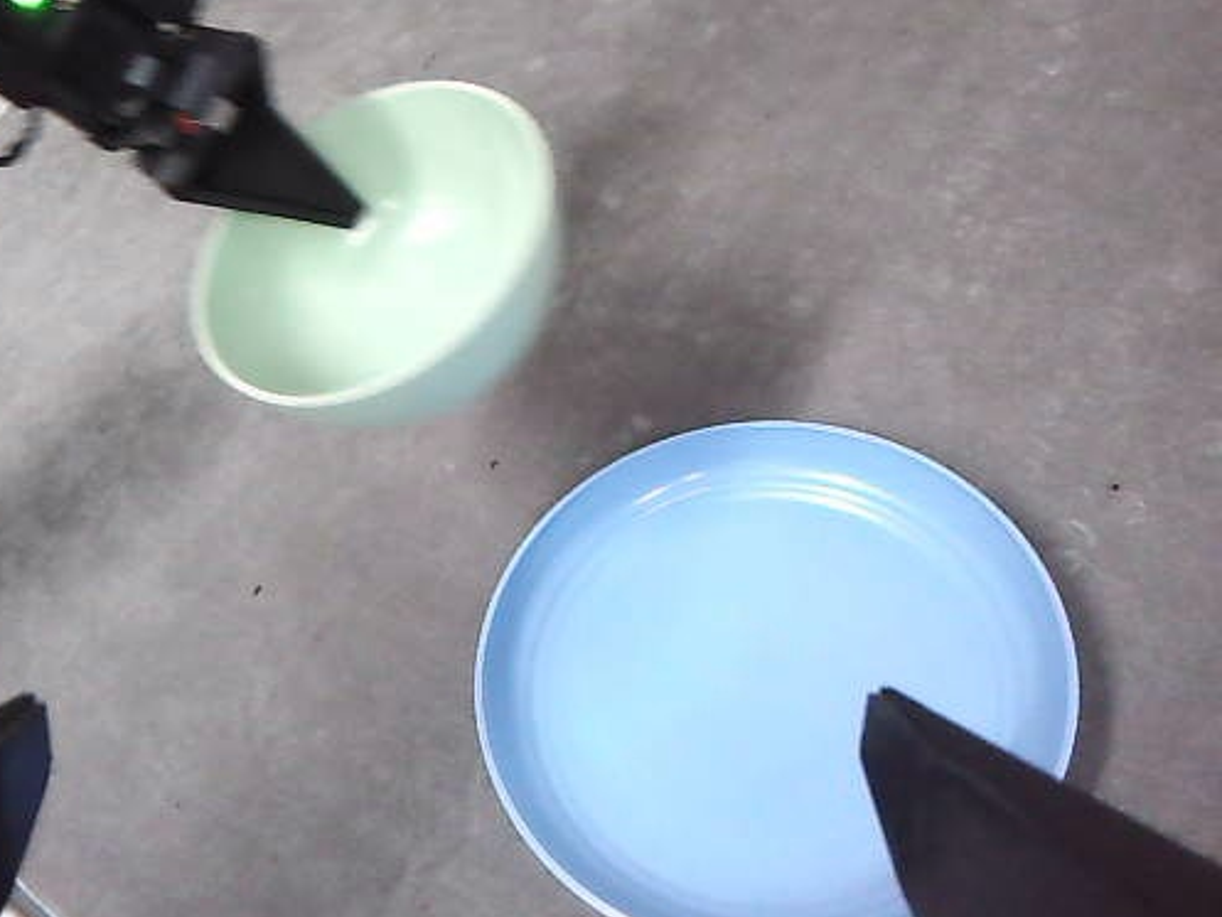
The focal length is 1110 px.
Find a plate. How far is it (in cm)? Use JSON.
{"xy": [694, 625], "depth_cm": 41.7}
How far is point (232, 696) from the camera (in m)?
0.472
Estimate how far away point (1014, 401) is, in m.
0.434
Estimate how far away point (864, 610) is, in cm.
40.1
